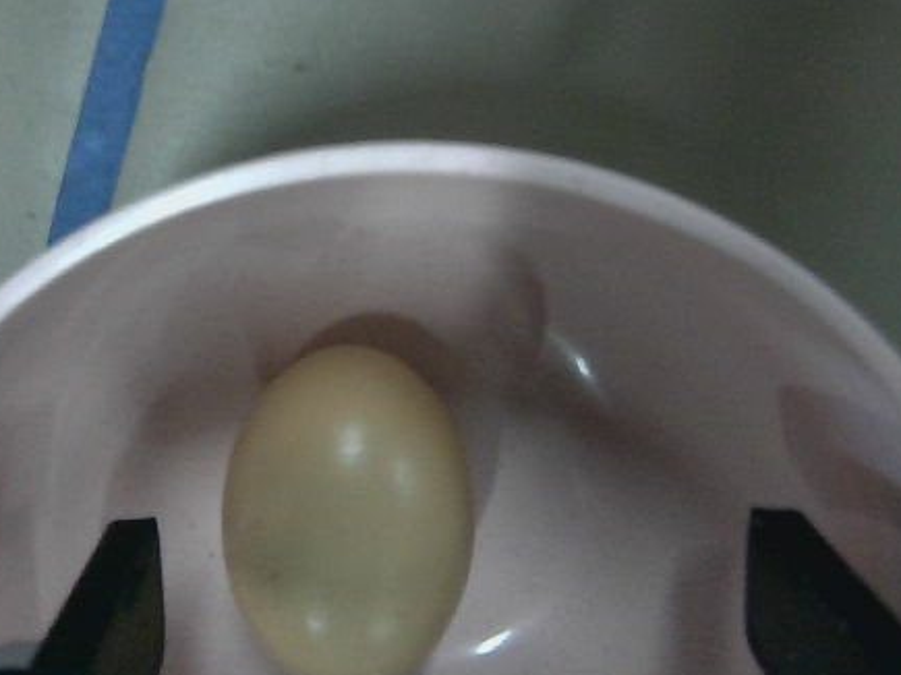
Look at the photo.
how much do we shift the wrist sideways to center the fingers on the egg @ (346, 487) 0.016m left
